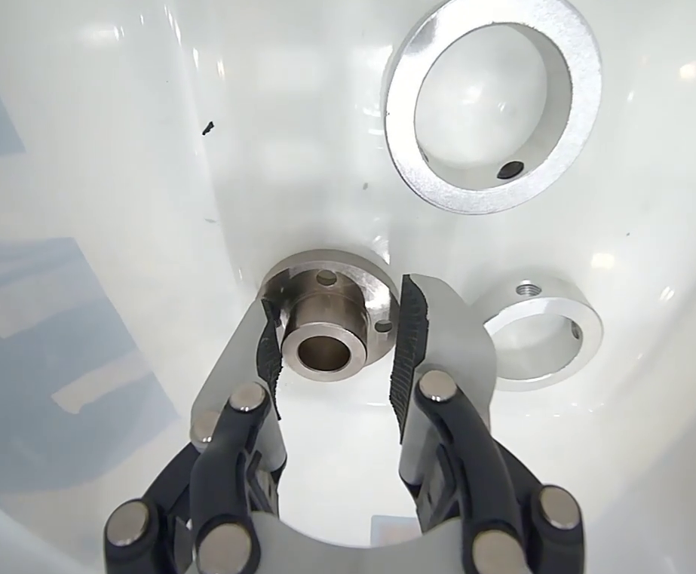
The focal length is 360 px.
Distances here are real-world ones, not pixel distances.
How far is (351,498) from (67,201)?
24.1 centimetres

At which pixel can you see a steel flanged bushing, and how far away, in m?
(346, 299), 0.127 m

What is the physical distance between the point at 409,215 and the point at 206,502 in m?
0.093

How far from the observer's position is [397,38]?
90mm

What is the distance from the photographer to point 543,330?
5.62 inches

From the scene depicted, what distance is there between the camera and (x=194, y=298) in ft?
0.479

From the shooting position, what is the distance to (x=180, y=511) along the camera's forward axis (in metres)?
0.071

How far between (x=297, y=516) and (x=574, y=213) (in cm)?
28.9

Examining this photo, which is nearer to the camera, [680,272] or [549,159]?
[549,159]

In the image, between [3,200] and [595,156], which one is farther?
[3,200]

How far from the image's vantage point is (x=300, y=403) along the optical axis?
0.605 ft

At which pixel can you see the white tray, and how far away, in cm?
[127,148], 11.2 cm

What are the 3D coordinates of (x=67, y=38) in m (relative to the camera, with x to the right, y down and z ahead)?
(-0.072, -0.064, 0.096)

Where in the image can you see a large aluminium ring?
(581, 72)

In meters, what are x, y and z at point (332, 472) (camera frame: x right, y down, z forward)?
(-0.012, 0.122, 0.228)

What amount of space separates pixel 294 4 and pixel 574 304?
4.72 inches

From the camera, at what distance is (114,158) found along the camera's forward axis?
0.376 ft

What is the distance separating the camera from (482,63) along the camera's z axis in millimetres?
91

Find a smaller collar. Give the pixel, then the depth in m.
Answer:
(586, 354), 0.130 m

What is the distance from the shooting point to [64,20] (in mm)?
93

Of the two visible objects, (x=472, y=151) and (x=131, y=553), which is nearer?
(x=131, y=553)
